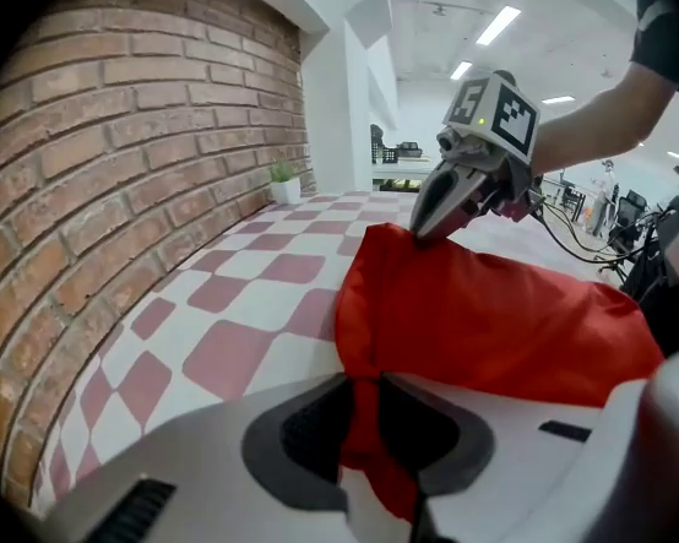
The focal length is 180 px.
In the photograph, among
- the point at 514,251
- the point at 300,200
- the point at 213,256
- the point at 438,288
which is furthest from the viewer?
the point at 300,200

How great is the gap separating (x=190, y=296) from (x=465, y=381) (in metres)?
0.334

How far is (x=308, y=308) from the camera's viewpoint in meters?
0.190

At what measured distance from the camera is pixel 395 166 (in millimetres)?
1280

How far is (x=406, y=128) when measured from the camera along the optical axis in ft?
13.094

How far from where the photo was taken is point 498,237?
0.278m

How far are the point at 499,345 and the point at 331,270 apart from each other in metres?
0.200

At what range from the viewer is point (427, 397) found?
0.197ft

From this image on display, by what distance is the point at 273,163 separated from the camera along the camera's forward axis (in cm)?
56.1

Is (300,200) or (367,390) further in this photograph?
(300,200)

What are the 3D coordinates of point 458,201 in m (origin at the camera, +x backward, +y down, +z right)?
(-0.155, -0.071, 0.115)

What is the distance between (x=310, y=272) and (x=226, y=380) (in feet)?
0.506

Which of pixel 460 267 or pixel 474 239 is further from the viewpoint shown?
pixel 474 239

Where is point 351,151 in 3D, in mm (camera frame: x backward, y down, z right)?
(-716, -510, 39)

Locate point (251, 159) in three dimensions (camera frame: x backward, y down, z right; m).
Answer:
(-0.468, -0.315, -0.251)

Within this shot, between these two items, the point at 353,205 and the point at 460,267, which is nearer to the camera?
the point at 460,267

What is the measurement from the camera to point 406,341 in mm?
126

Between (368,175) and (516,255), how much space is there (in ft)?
3.107

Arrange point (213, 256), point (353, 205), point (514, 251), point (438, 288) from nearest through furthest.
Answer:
point (438, 288)
point (514, 251)
point (213, 256)
point (353, 205)

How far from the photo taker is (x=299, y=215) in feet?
1.443

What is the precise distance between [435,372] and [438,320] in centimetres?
4.1

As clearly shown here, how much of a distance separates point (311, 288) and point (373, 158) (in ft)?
4.942

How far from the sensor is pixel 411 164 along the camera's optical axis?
4.448 feet
